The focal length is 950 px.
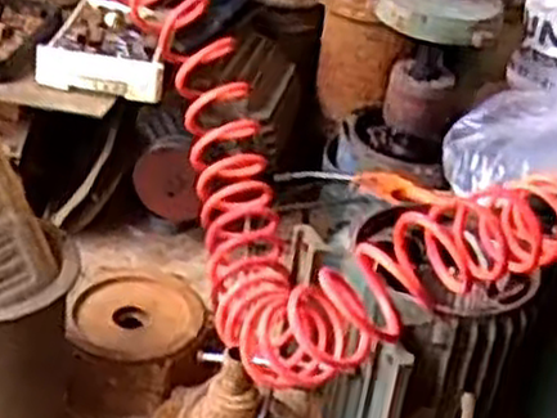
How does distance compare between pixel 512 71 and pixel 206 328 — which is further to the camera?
pixel 512 71

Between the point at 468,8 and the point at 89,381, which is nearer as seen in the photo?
the point at 89,381

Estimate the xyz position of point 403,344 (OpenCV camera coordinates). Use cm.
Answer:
(9.8, 10.6, 75.8)

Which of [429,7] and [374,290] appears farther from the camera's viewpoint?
[429,7]

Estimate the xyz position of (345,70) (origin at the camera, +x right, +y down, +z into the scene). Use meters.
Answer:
(0.087, -0.180, 1.222)

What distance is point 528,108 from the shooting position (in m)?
1.03

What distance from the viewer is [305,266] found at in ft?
2.90

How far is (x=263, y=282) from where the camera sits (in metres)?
0.88

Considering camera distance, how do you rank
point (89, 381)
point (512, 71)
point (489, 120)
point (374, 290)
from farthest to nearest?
point (512, 71) → point (489, 120) → point (89, 381) → point (374, 290)

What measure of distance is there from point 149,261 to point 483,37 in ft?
1.52

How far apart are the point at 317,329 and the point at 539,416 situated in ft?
0.73

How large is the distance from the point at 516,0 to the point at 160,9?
1.733 ft

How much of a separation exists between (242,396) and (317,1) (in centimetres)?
65.3

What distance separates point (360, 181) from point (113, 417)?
341mm

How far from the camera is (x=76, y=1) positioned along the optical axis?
112.8 centimetres

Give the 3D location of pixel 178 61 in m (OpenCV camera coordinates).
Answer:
(-0.107, -0.158, 1.006)

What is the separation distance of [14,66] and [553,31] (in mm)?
617

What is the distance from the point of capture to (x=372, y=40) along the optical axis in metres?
1.17

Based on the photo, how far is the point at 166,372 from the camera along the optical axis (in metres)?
0.90

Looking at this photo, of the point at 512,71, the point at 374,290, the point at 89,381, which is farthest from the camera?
the point at 512,71

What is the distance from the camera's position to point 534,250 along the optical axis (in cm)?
82.3

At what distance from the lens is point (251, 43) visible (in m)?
1.24

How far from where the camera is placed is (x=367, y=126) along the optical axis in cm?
122.1
